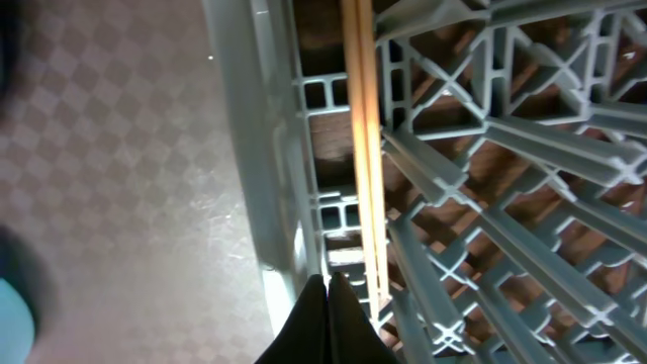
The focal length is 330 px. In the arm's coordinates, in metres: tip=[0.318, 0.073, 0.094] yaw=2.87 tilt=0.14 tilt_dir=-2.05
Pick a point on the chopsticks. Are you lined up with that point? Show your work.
Chopsticks: at (363, 132)
Where the gripper would land: (316, 203)
Error right in the image ≈ 0.023 m
Error up in the image ≈ 0.037 m
Image right, in the arm's axes = (cos(yaw), sin(yaw)) = (cos(2.87), sin(2.87)) = (-0.963, 0.268)
Image up, in the arm's axes = (-sin(yaw), cos(yaw)) = (-0.268, -0.963)
Move = error right × image right + error up × image up = 0.023 × (-0.963, 0.268) + 0.037 × (-0.268, -0.963) = (-0.032, -0.029) m
New position = tip + move = (0.318, 0.073) + (-0.032, -0.029) = (0.286, 0.044) m
Distance to move = √((-0.032)² + (-0.029)²) = 0.043 m
Lined up (within 0.02 m)? 0.043 ≥ 0.02, so no
